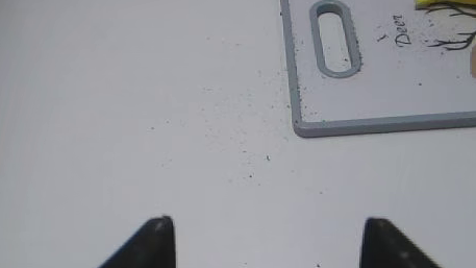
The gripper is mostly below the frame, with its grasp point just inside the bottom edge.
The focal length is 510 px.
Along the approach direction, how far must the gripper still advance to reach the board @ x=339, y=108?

The forward offset of the board @ x=339, y=108 from the gripper's fingertips along the gripper's axis is 30.5 cm.

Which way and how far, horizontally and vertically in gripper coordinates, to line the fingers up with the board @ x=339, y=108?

To line the gripper up with the board @ x=339, y=108 in its own frame, it should move 6.4 cm right and 6.9 cm down.

